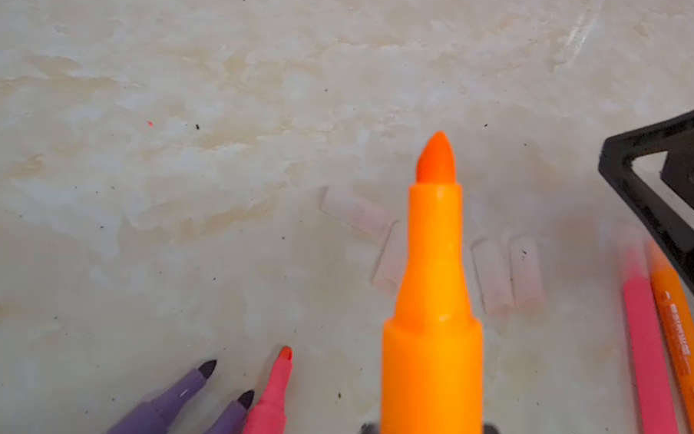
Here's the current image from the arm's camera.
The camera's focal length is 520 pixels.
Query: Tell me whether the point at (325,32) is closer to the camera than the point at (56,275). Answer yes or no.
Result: no
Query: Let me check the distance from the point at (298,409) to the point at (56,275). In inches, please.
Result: 4.7 inches
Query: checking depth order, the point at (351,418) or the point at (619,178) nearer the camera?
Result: the point at (619,178)
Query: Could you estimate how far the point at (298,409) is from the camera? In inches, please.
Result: 9.0 inches
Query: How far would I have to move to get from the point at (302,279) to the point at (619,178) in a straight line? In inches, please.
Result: 6.0 inches
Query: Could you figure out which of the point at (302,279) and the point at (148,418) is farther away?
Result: the point at (302,279)
